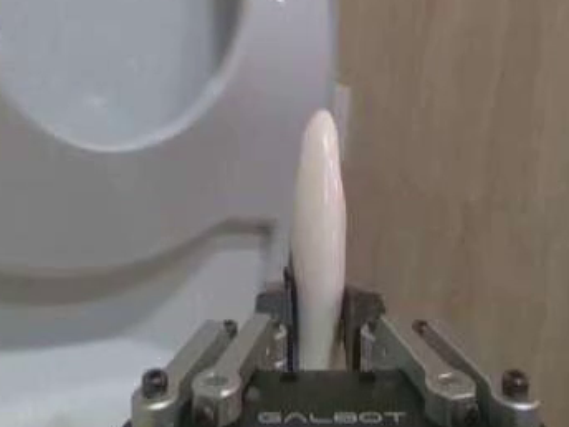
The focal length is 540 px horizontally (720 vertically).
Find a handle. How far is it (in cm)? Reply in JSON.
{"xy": [318, 209], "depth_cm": 20.7}
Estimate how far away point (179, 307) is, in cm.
38.9
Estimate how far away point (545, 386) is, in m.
0.572
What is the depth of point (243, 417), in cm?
13.4
